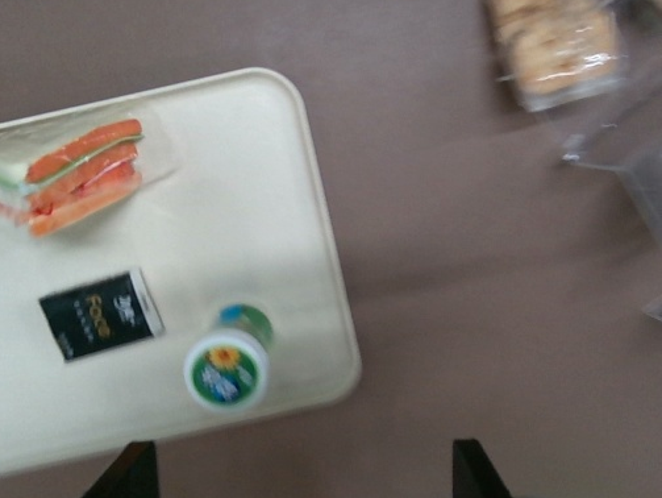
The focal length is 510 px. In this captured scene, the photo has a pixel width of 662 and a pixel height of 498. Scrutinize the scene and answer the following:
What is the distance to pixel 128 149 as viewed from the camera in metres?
0.371

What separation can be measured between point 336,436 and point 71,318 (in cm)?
23.5

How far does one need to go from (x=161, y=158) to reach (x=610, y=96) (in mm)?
347

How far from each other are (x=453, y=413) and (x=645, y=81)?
0.309 m

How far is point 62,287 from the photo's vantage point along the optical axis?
402mm

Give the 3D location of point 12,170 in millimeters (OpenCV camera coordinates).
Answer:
(-177, -43, 286)

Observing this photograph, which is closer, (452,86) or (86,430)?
(452,86)

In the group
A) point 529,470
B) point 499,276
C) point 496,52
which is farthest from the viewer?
point 529,470

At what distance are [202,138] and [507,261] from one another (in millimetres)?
260

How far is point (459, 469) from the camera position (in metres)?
0.126

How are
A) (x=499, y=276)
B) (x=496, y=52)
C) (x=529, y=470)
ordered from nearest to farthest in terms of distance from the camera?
(x=496, y=52) → (x=499, y=276) → (x=529, y=470)

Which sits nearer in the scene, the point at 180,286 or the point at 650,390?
the point at 180,286

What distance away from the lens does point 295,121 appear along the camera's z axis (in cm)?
38.6

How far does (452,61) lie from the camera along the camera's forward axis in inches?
15.06

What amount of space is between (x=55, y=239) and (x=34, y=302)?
0.182ft

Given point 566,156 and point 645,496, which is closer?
point 566,156

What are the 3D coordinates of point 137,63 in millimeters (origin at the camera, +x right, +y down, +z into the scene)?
(-141, -134, 376)

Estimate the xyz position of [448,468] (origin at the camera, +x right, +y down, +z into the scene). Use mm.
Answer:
(106, 198, 446)

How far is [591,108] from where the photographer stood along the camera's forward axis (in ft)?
1.283

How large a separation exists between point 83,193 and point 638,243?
42.5 centimetres

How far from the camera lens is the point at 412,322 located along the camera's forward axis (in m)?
0.420

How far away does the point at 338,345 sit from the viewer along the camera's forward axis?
1.375 feet

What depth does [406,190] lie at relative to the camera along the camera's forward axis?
0.399m
